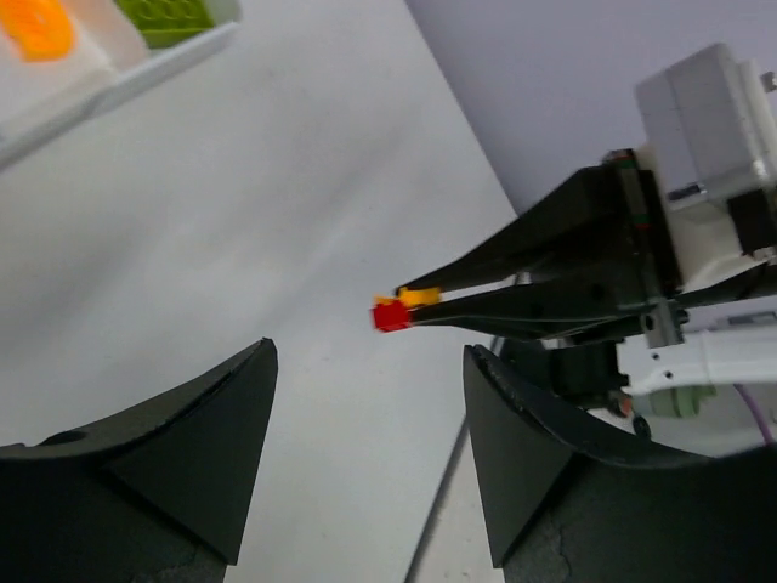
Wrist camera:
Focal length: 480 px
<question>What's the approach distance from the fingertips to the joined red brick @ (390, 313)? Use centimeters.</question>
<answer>5.2 cm</answer>
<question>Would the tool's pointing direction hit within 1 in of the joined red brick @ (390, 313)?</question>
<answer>No</answer>
